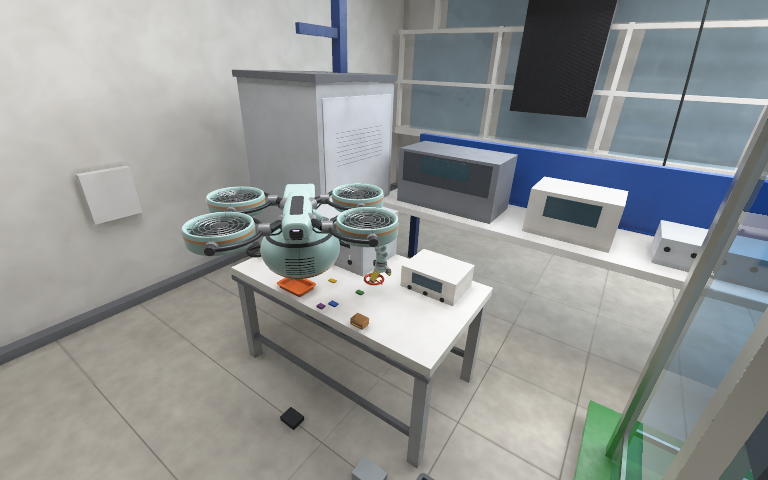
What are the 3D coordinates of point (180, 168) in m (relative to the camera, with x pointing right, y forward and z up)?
(-1.912, 3.342, 0.672)

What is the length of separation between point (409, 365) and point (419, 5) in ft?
17.91

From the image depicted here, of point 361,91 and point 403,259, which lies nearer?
point 403,259

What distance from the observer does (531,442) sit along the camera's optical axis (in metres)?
2.14

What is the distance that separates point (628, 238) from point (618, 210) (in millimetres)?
516

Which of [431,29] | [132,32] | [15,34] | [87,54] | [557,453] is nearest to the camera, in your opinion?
[557,453]

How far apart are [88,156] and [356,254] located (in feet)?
7.49

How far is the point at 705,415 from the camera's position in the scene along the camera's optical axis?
0.90 meters

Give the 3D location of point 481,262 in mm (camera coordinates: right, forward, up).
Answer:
(1134, 4137, -262)

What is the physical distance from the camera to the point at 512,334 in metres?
3.02

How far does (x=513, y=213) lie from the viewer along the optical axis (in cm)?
314.1

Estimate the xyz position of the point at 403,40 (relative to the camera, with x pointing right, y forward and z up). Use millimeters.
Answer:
(289, 5270, 2956)

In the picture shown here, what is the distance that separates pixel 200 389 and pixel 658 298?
165.26 inches

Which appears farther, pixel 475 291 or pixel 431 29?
pixel 431 29

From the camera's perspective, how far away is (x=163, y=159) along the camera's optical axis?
10.493 feet

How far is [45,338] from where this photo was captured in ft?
8.90

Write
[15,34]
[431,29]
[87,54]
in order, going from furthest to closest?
1. [431,29]
2. [87,54]
3. [15,34]

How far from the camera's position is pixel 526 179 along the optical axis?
3.22 metres

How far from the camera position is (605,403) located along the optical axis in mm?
2414

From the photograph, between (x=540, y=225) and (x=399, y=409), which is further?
(x=540, y=225)

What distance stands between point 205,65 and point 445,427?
3.60 metres

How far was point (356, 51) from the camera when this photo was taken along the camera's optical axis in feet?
15.88

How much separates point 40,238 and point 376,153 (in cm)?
264.0
